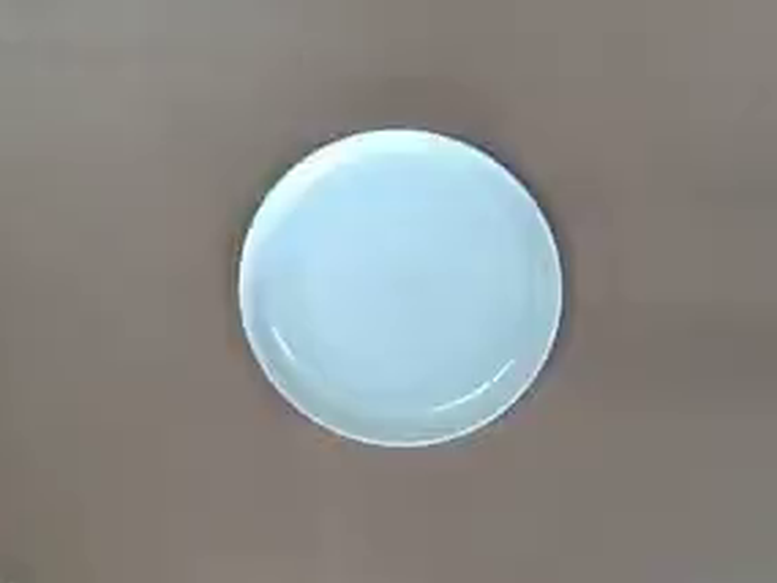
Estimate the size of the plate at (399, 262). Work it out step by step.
Real size ≈ 18.6 cm
Edge pixels: (238, 288), (560, 288)
Size in the image = 560 − 238 = 322 px
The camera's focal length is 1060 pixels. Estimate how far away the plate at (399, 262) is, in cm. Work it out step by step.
Depth = focal length × real size ÷ size in the image = 1060 × 18.6 ÷ 322 = 61.2 cm
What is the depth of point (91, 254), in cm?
63.8
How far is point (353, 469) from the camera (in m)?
0.652
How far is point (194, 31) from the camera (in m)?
0.608
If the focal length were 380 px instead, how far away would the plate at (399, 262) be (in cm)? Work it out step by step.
Depth = focal length × real size ÷ size in the image = 380 × 18.6 ÷ 322 = 22.0 cm
